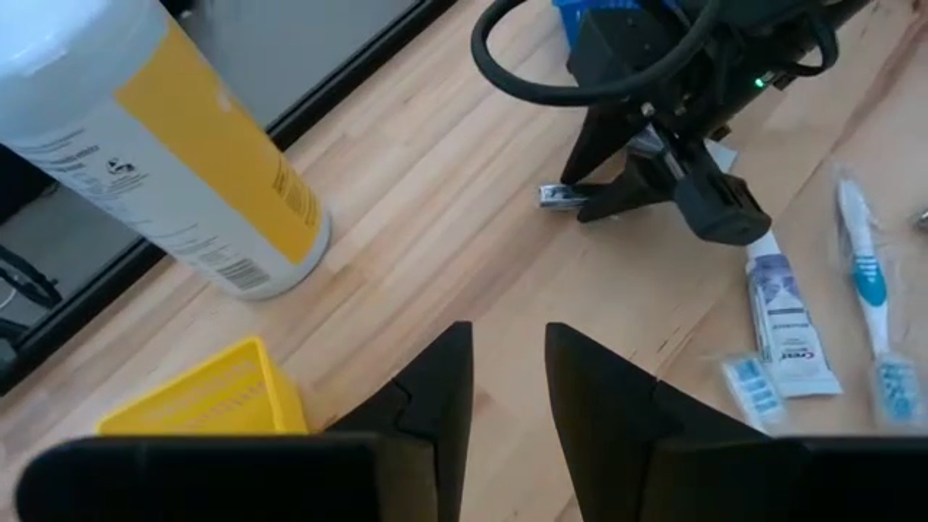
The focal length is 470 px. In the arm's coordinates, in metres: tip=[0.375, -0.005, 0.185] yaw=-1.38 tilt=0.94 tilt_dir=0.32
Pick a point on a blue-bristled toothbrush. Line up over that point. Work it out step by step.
Blue-bristled toothbrush: pixel (896, 390)
Going straight down, the gripper lands at: (541, 479)
Gap right in the image ≈ 0.188 m
Gap up in the image ≈ 0.035 m
Image right, in the arm's axes = (cos(yaw), sin(yaw)) = (cos(-1.38), sin(-1.38)) = (0.190, -0.982)
Image up, in the arm's axes = (-sin(yaw), cos(yaw)) = (0.982, 0.190)
Move = gap right · image right + gap up · image up = 0.188 · (0.190, -0.982) + 0.035 · (0.982, 0.190) = (0.070, -0.178) m
Target = tip + move = (0.375, -0.005) + (0.070, -0.178) = (0.445, -0.183) m
Distance to move = √(0.070² + (-0.178)²) = 0.191 m
Lined up to begin with (within 0.02 m)? 0.191 ≥ 0.02, so no
